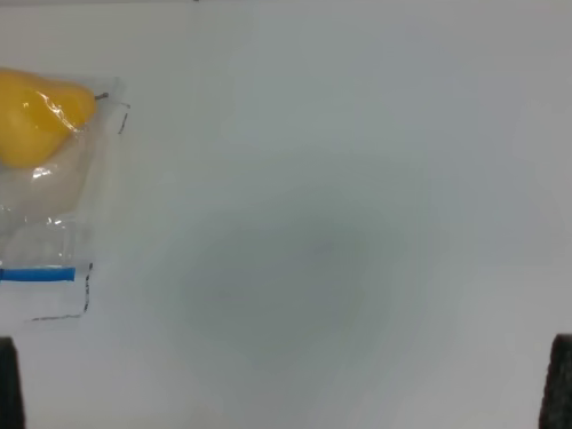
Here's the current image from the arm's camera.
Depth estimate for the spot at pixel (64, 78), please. About 62.9 cm.
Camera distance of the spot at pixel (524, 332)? About 43.1 cm.
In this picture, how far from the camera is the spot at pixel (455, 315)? About 44.0 cm.
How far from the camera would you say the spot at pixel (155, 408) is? About 40.6 cm.
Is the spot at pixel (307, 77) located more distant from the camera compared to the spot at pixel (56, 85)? Yes.
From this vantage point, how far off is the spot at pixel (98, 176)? About 53.9 cm.
